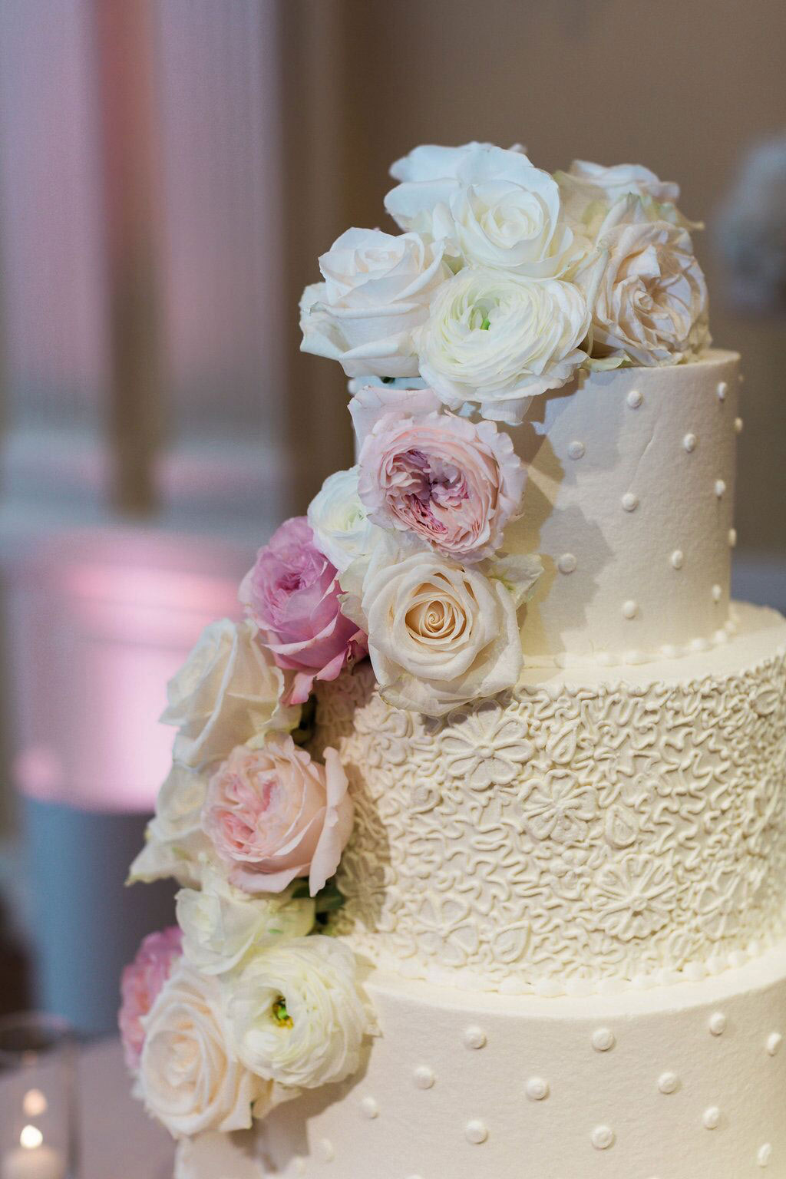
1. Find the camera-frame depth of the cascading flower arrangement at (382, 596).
The cascading flower arrangement at (382, 596) sits about 70.7 cm away.
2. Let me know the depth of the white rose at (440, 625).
Depth: 71.0 cm.
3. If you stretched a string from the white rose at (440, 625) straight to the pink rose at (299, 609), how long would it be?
Roughly 6.4 cm.
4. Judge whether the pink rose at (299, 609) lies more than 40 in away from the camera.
Nope
